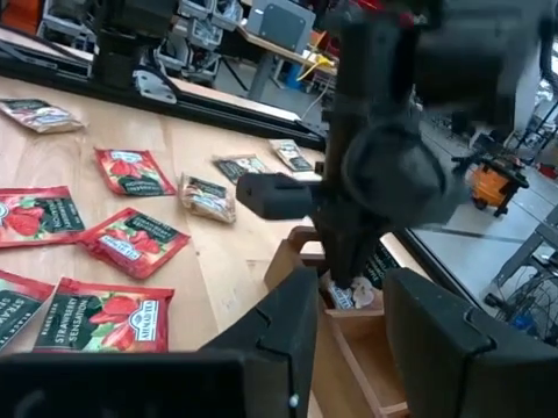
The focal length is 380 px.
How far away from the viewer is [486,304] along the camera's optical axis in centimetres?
218.9

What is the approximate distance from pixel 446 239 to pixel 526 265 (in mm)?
561

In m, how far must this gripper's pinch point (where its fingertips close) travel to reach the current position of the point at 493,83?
0.155

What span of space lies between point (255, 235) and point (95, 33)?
336 mm

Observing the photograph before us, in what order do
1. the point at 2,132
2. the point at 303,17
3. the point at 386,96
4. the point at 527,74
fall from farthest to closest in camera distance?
the point at 303,17 → the point at 2,132 → the point at 386,96 → the point at 527,74

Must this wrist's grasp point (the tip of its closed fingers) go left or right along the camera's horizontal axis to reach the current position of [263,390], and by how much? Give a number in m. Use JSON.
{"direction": "left", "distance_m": 0.022}

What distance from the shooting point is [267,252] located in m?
0.387

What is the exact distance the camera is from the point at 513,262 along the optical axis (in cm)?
246.9

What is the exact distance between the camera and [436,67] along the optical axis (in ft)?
0.696

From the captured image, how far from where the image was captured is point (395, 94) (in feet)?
0.797

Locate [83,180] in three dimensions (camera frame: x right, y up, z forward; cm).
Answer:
(-18.4, 2.7, 37.2)

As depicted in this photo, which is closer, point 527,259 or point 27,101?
point 27,101

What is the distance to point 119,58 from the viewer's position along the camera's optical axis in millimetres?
516

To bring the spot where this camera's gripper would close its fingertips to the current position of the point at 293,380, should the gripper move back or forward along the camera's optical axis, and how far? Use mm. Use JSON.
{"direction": "back", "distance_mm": 46}

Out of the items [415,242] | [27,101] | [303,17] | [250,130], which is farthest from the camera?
[303,17]

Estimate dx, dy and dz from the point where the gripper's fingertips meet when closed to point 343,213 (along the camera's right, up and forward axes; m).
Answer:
(0.025, 0.016, 0.154)

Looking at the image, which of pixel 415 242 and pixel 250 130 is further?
pixel 250 130

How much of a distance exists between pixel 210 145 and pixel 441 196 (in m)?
0.385

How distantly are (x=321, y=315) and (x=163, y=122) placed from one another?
0.390 m

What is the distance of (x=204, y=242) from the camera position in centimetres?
36.4

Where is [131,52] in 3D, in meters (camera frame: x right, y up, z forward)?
(-0.194, 0.207, 0.517)

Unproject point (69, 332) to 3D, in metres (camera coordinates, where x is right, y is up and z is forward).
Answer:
(-0.127, -0.076, 0.240)

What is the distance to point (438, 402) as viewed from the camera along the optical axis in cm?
6.7

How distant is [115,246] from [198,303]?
7.9 centimetres

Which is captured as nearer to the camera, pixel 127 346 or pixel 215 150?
pixel 127 346

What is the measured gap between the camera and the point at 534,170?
453.7 centimetres

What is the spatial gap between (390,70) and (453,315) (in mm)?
205
